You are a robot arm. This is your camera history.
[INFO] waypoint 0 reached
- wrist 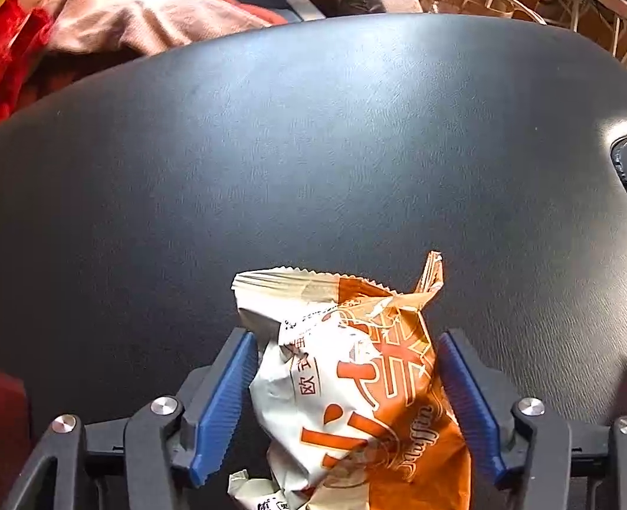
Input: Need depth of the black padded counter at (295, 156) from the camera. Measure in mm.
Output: approx. 201 mm
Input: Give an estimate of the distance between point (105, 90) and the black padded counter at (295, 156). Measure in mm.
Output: approx. 183 mm
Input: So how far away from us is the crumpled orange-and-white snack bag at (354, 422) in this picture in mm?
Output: approx. 88 mm
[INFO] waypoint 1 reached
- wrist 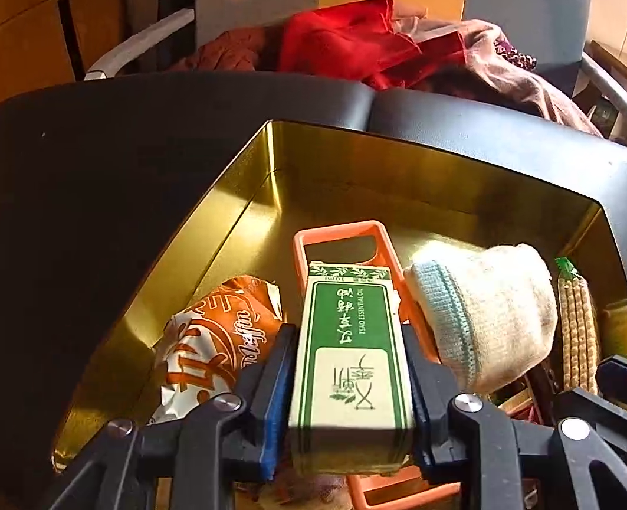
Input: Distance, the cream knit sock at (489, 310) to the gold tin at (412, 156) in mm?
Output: approx. 150 mm
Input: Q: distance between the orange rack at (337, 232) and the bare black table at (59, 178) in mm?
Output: approx. 343 mm
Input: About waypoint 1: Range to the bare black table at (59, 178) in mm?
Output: approx. 328 mm
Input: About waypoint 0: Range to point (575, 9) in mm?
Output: approx. 891 mm
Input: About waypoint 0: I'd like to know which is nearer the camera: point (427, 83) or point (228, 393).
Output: point (228, 393)
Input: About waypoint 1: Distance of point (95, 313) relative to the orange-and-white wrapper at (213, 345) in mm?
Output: approx. 154 mm
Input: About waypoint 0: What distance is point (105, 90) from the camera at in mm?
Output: approx. 238 mm
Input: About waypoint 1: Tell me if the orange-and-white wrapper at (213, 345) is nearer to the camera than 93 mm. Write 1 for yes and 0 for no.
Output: 0
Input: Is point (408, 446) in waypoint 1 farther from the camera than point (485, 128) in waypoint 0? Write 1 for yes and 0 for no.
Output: 0
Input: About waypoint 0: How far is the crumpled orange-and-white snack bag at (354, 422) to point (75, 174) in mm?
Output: approx. 222 mm
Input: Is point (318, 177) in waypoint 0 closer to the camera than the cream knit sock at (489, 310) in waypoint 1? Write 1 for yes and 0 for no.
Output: 0
